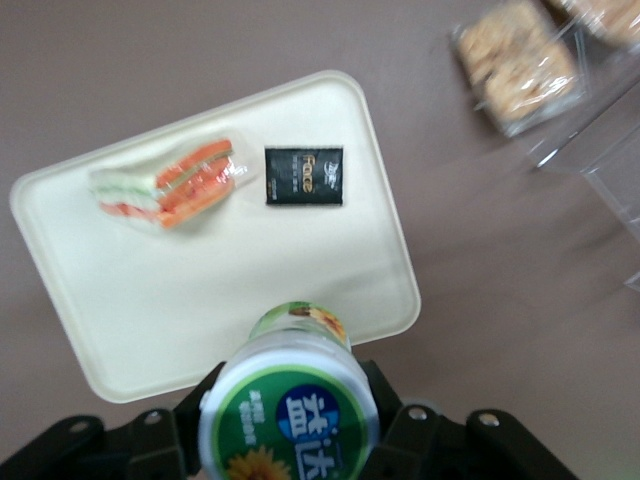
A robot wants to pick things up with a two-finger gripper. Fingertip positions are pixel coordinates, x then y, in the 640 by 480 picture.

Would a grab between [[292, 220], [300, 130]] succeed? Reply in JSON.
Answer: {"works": true}

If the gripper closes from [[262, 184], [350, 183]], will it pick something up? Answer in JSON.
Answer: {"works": true}

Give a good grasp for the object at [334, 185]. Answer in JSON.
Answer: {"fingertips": [[305, 137], [306, 213]]}

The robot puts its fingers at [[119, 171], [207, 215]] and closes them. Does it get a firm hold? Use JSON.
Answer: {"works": false, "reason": "slips"}

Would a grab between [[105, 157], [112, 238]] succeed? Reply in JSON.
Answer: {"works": false, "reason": "off_balance"}

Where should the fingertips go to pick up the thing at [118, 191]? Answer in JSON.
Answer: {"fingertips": [[141, 149], [155, 241]]}

